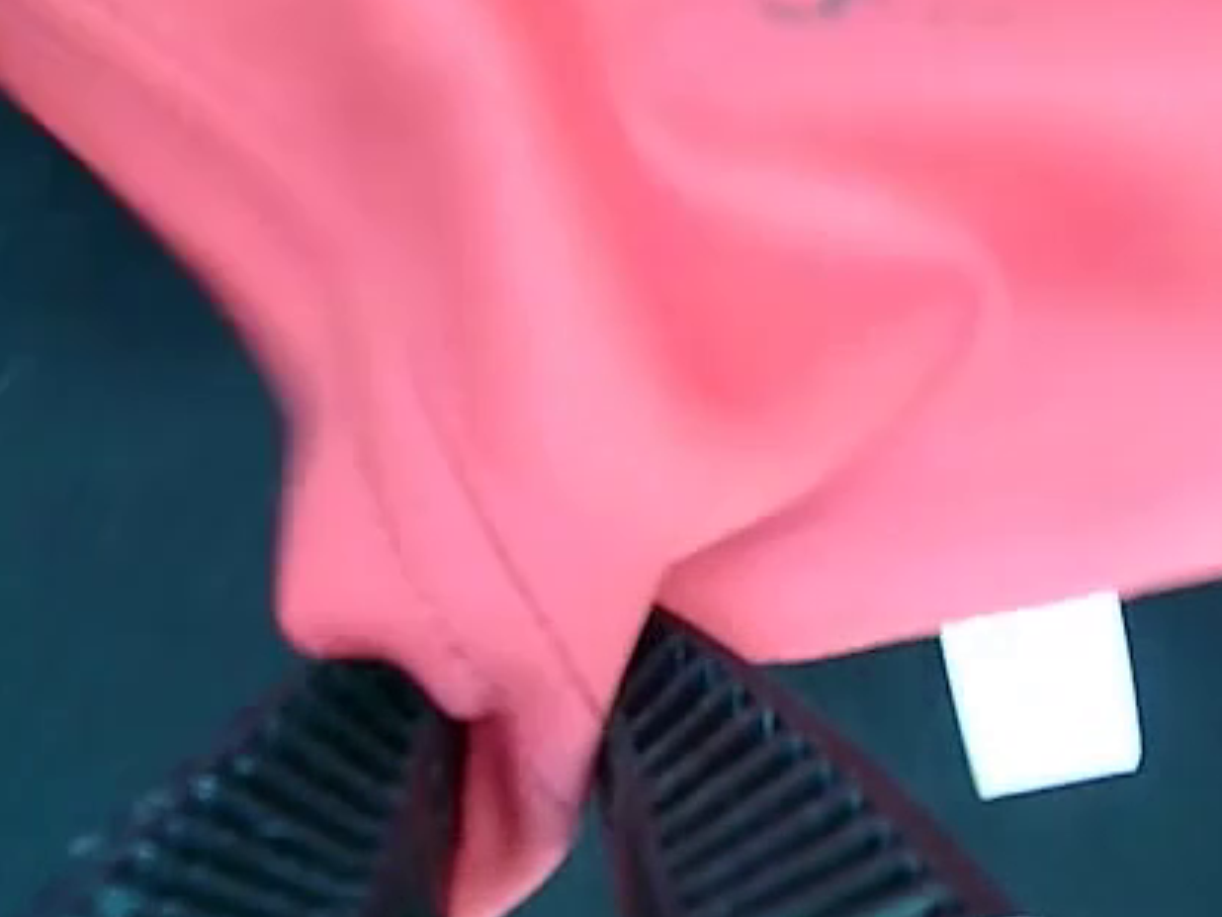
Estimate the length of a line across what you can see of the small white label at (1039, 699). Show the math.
True size: about 2.4 cm
Opposite edges: (956, 715), (1134, 681)
Apparent size = sqrt((1134 - 956)^2 + (715 - 681)^2) = 181 px
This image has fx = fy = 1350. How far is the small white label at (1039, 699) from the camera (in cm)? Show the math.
Depth = focal length * true size / apparent size = 1350 * 2.4 / 181 = 17.9 cm
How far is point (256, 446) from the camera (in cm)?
17.2
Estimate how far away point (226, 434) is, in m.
0.17
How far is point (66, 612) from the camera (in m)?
0.18
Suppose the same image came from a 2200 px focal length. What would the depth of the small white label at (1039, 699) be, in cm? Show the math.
Depth = focal length * true size / apparent size = 2200 * 2.4 / 181 = 29.2 cm
